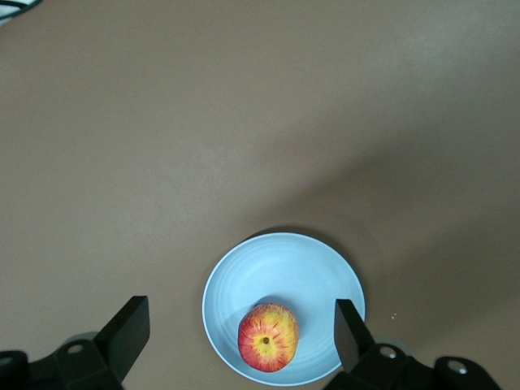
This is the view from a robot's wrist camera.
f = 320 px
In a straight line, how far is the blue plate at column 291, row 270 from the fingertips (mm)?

Approx. 239 mm

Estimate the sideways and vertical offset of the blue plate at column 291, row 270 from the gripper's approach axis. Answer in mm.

46 mm to the right / 48 mm down

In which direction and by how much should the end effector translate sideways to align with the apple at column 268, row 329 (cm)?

1.7 cm to the right

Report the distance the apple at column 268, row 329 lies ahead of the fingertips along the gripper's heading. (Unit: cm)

Approx. 17.7 cm

